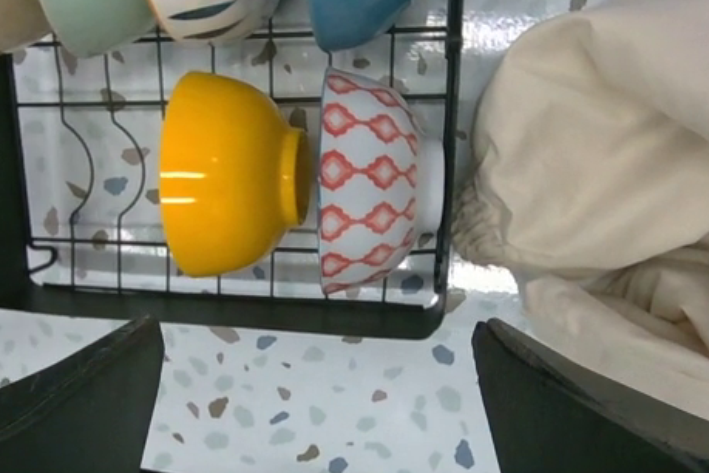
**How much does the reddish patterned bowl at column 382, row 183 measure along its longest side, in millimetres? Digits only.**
93

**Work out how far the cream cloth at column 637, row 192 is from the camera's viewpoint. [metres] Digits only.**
0.285

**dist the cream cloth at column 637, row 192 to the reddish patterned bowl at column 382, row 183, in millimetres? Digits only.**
124

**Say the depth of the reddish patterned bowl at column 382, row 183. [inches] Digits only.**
10.5

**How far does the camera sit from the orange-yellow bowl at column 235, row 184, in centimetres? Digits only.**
28.7

